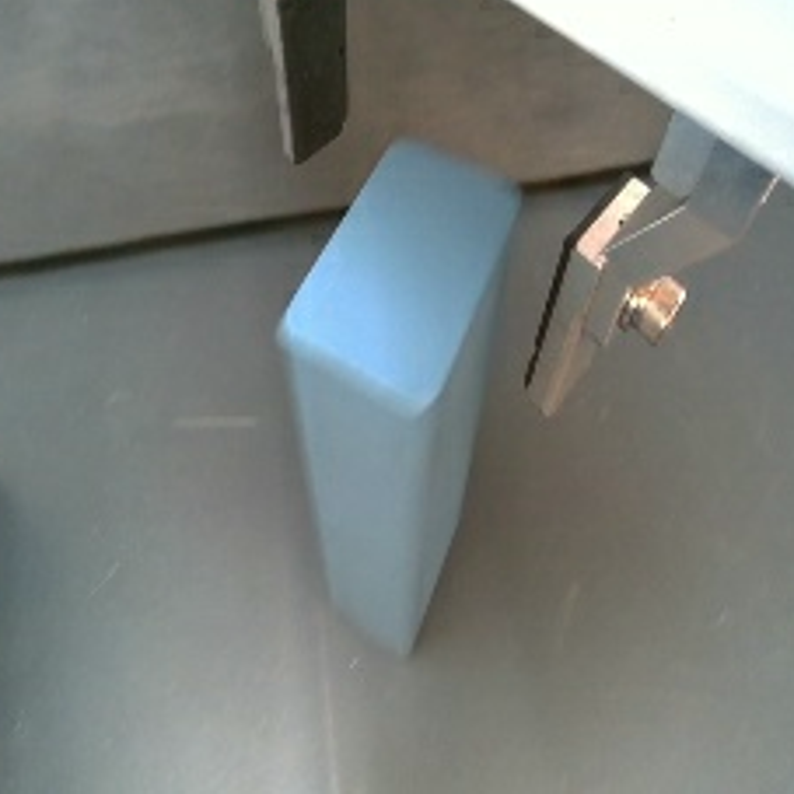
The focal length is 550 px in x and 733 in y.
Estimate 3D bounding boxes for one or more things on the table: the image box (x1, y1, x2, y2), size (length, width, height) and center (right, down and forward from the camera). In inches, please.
light blue block: [280, 143, 521, 654], [1.6, 1.1, 4.0], [0.1, 0.3, 5.2] in

